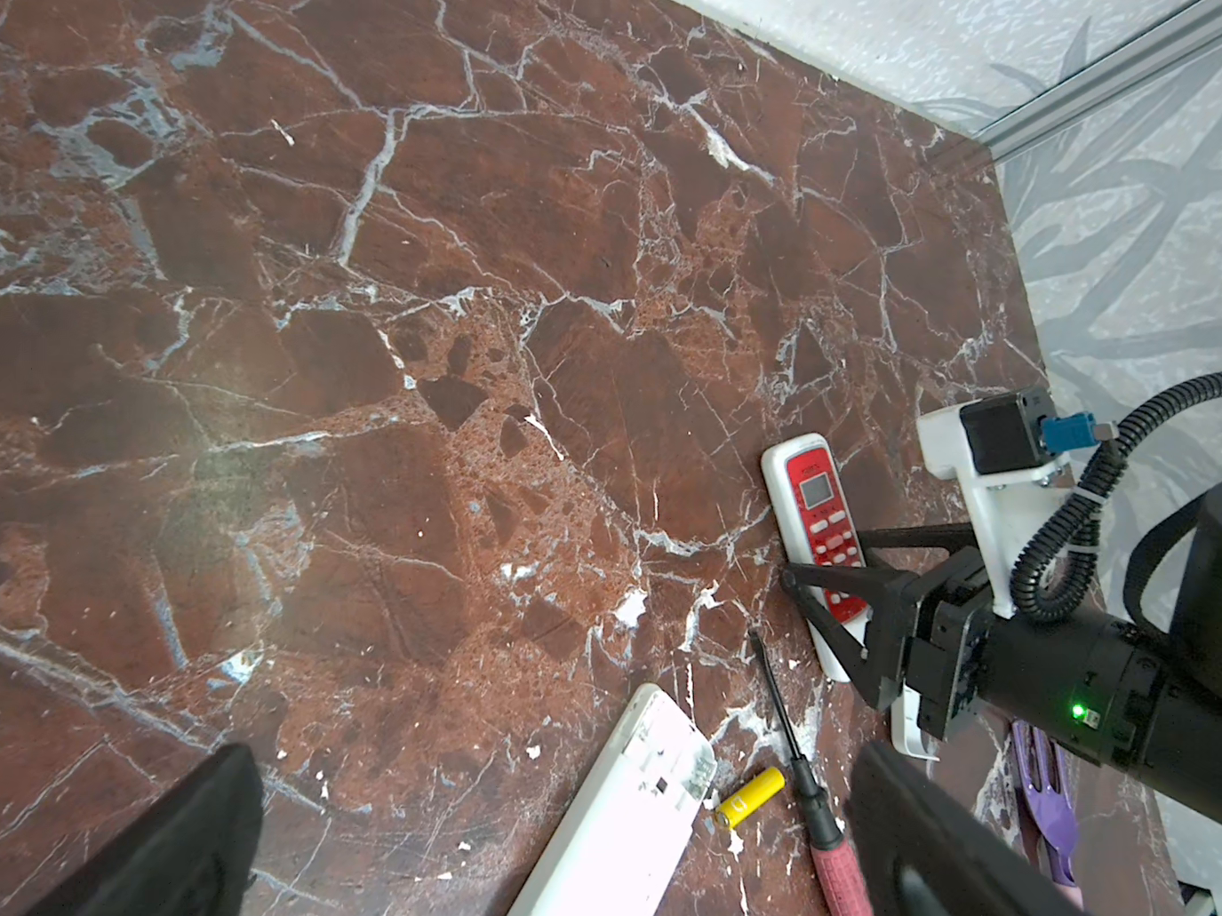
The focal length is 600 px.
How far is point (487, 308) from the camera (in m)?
0.291
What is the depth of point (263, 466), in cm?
22.7
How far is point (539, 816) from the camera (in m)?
0.255
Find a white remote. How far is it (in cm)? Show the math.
Pixel: (603, 829)
Opposite edges: (559, 824), (668, 886)
Size in the image = √((668 − 559)² + (886 − 824)²) = 125 px
True size ≈ 5.6 cm
Depth = focal length × true size ÷ size in the image = 600 × 5.6 ÷ 125 = 26.9 cm
